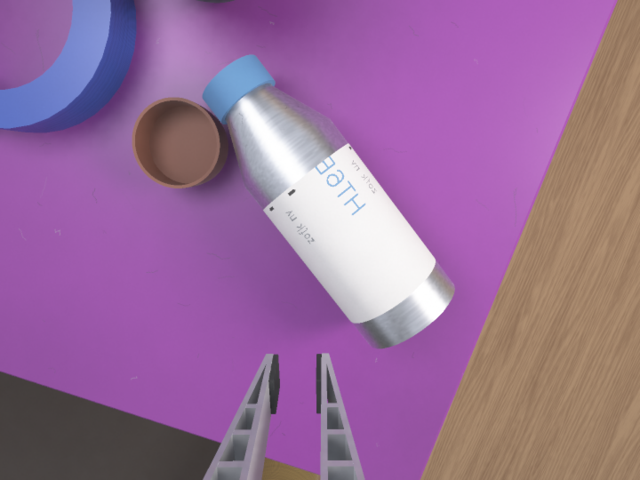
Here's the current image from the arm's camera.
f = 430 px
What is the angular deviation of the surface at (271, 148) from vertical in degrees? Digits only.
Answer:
67
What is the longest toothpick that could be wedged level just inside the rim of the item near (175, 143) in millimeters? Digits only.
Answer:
39
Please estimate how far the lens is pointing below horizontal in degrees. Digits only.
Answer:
81
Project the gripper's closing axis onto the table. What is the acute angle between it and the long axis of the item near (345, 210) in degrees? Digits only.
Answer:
53
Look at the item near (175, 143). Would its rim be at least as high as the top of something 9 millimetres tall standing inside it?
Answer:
Yes
